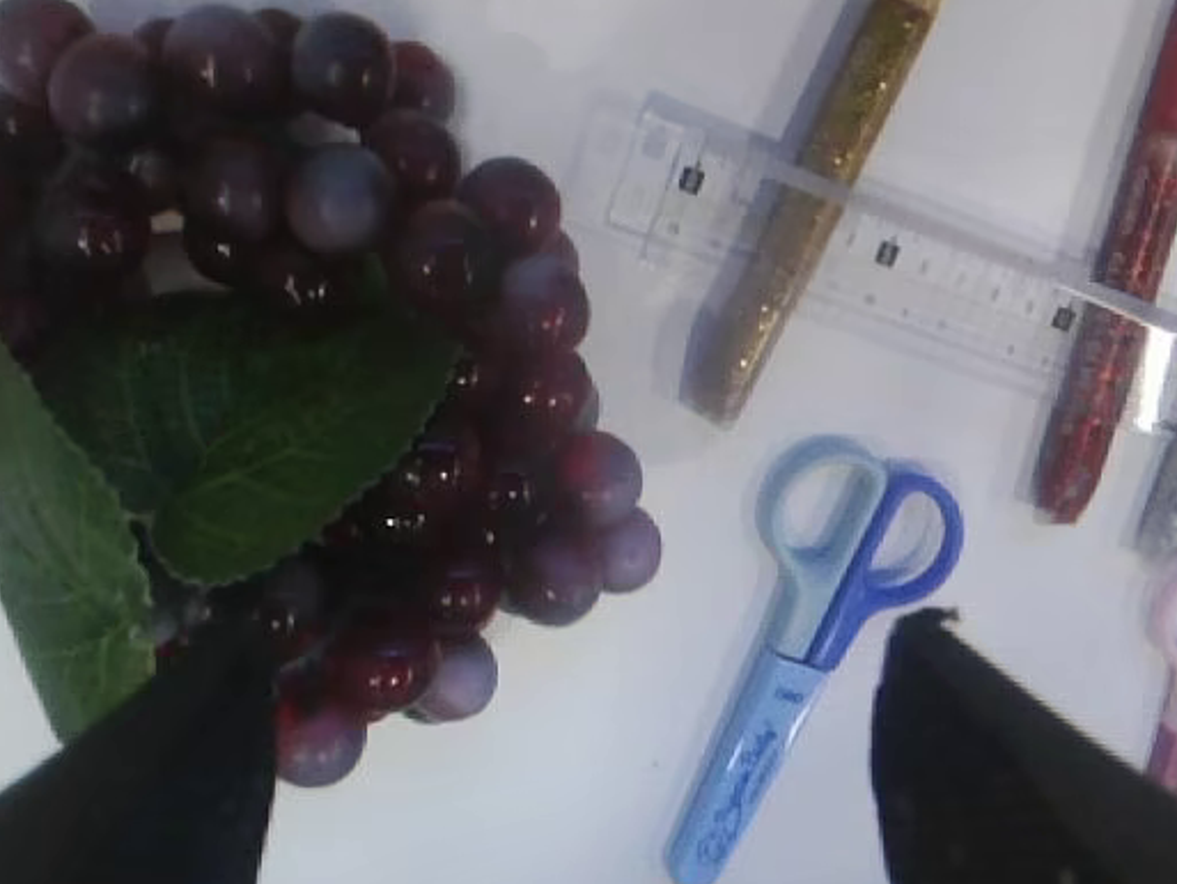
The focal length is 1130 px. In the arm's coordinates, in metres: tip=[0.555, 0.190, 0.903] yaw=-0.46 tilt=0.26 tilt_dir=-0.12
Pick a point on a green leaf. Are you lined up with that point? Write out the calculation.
Green leaf: at (359, 389)
Going straight down, the gripper lands at: (463, 465)
Gap right in the image ≈ -0.017 m
Gap up in the image ≈ 0.014 m
Image right, in the arm's axes = (cos(yaw), sin(yaw)) = (cos(-0.46), sin(-0.46)) = (0.896, -0.444)
Image up, in the arm's axes = (-sin(yaw), cos(yaw)) = (0.444, 0.896)
Move = gap right × image right + gap up × image up = -0.017 × (0.896, -0.444) + 0.014 × (0.444, 0.896) = (-0.009, 0.020) m
New position = tip + move = (0.555, 0.190) + (-0.009, 0.020) = (0.546, 0.210) m
Distance to move = √((-0.009)² + 0.020²) = 0.022 m
Lined up (within 0.02 m)? 0.022 ≥ 0.02, so no
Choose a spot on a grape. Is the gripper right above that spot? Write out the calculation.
Grape: at (33, 28)
Going straight down, the gripper lands at: (463, 465)
Gap right in the image ≈ -0.065 m
Gap up in the image ≈ 0.070 m
Image right, in the arm's axes = (cos(yaw), sin(yaw)) = (cos(-0.46), sin(-0.46)) = (0.896, -0.444)
Image up, in the arm's axes = (-sin(yaw), cos(yaw)) = (0.444, 0.896)
Move = gap right × image right + gap up × image up = -0.065 × (0.896, -0.444) + 0.070 × (0.444, 0.896) = (-0.027, 0.092) m
New position = tip + move = (0.555, 0.190) + (-0.027, 0.092) = (0.528, 0.282) m
Distance to move = √((-0.027)² + 0.092²) = 0.096 m
Lined up (within 0.02 m)? 0.096 ≥ 0.02, so no
